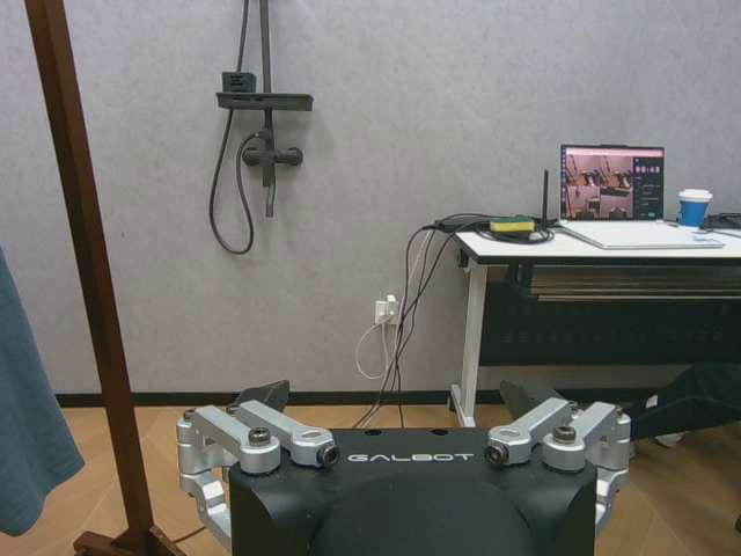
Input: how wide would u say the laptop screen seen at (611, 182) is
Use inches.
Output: 8.6 in
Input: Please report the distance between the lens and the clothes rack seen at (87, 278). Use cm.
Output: 75.4 cm
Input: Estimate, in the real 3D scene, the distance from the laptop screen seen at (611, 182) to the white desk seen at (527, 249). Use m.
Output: 0.443 m
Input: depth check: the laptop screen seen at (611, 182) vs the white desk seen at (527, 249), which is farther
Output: the laptop screen
